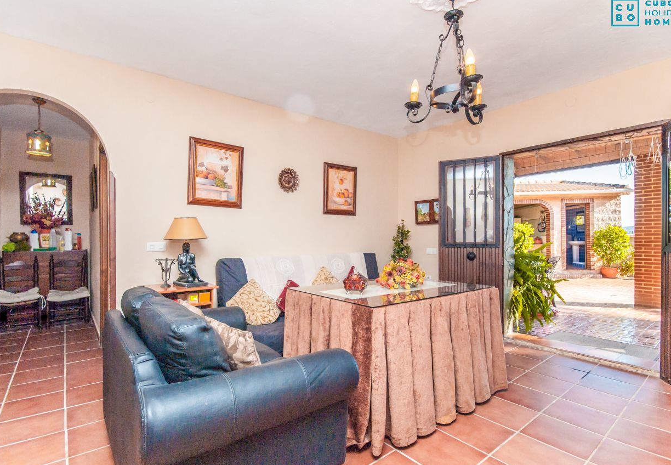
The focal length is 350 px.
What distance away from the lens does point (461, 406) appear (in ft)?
7.75

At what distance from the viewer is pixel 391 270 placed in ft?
9.25

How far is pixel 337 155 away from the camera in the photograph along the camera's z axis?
4.99 meters

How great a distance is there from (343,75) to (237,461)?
3.33 meters

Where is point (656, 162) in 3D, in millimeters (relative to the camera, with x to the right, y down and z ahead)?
(5145, -1118, 5622)

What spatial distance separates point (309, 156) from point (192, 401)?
12.6ft

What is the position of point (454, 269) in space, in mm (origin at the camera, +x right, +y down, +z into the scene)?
(1551, 484, 4522)

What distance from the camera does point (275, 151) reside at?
4376 millimetres

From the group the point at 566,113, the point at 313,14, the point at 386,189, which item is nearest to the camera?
the point at 313,14

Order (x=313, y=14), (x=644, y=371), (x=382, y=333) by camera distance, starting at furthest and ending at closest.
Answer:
(x=644, y=371) → (x=313, y=14) → (x=382, y=333)

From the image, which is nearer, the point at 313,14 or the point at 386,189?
the point at 313,14

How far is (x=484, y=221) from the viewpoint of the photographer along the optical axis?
429 cm

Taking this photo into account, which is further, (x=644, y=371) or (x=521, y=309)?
(x=521, y=309)

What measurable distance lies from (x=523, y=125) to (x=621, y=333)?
112 inches

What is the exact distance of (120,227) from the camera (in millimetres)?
3320

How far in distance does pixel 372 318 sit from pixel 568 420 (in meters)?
1.62

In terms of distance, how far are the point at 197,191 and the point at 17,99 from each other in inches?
89.3

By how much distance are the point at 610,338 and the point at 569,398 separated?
6.79 ft

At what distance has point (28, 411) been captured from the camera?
235cm

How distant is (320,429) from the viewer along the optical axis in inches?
63.4

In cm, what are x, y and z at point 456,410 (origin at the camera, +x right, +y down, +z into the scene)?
(84, 124, 240)

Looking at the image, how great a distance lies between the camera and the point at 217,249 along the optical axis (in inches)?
154

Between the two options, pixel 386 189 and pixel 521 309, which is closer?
pixel 521 309
